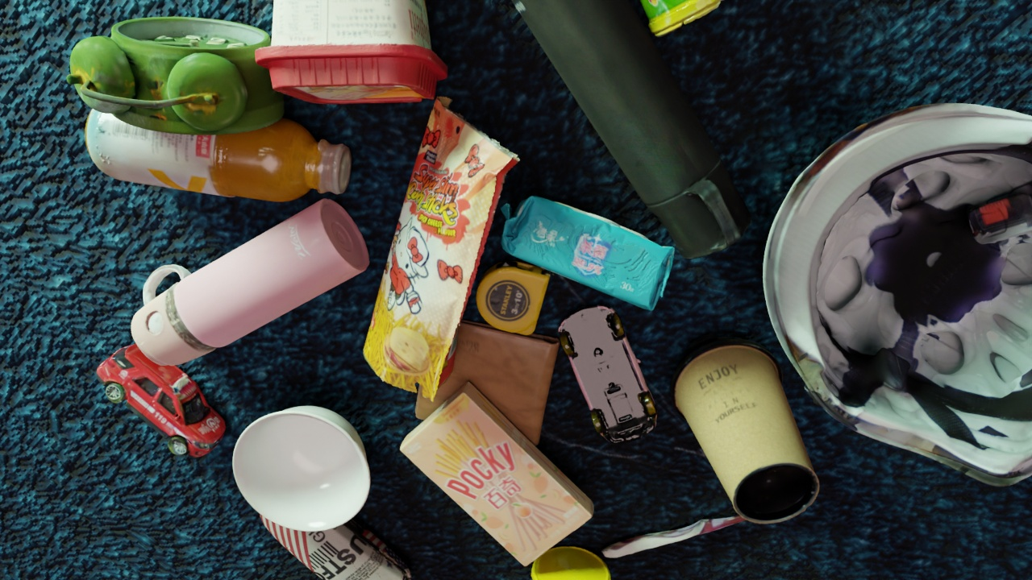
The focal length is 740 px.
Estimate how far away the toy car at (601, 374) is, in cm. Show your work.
Edge pixels: (581, 309), (635, 439)
Actual size parallel to the image plane ≈ 11.8 cm
Size in the image = sqrt((635 - 581)^2 + (439 - 309)^2) = 141 px
Distance from the camera = focal length * actual size / size in the image = 740 * 11.8 / 141 = 61.9 cm
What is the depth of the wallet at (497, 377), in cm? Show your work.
Edge pixels: (417, 394), (543, 421)
Actual size parallel to the image plane ≈ 11.1 cm
Size in the image = sqrt((543 - 417)^2 + (421 - 394)^2) = 129 px
Distance from the camera = focal length * actual size / size in the image = 740 * 11.1 / 129 = 63.7 cm
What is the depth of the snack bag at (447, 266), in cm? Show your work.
Edge pixels: (476, 129), (391, 386)
Actual size parallel to the image plane ≈ 20.4 cm
Size in the image = sqrt((476 - 391)^2 + (386 - 129)^2) = 271 px
Distance from the camera = focal length * actual size / size in the image = 740 * 20.4 / 271 = 55.7 cm
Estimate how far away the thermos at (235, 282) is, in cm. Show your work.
Edge pixels: (131, 333), (362, 235)
Actual size parallel to the image plane ≈ 20.6 cm
Size in the image = sqrt((362 - 131)^2 + (333 - 235)^2) = 251 px
Distance from the camera = focal length * actual size / size in the image = 740 * 20.6 / 251 = 60.7 cm
